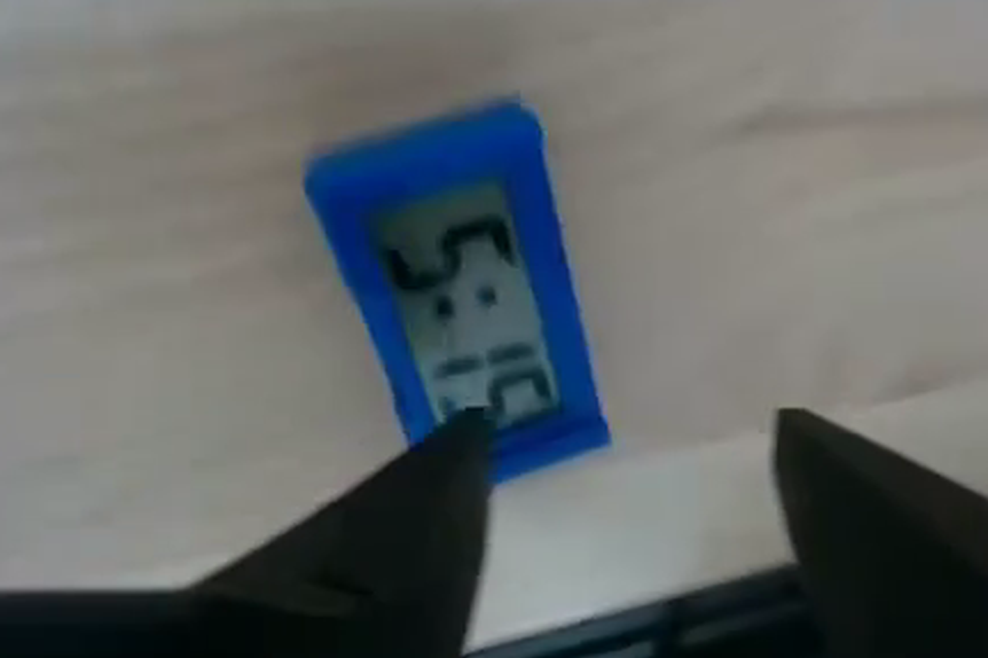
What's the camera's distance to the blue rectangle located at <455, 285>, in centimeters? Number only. 11.0
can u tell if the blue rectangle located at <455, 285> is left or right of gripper left
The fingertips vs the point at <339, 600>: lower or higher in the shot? higher
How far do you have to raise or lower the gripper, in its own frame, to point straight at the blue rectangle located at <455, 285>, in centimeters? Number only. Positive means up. +2.0
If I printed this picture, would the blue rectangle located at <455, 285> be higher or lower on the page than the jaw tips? higher
